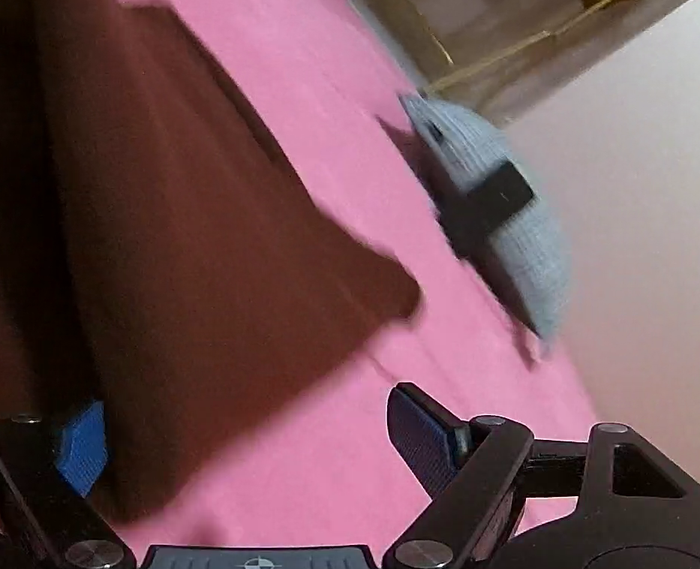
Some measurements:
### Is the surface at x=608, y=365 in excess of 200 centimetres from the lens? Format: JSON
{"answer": false}

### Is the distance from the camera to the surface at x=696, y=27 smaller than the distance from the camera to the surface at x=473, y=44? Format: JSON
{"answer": true}

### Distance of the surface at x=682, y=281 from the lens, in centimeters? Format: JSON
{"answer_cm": 129}

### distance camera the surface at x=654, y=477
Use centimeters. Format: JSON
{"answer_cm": 8}

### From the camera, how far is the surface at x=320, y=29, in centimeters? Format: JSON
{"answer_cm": 80}

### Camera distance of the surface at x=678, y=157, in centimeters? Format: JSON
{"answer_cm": 125}

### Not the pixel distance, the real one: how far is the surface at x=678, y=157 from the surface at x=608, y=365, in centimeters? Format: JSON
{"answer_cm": 57}

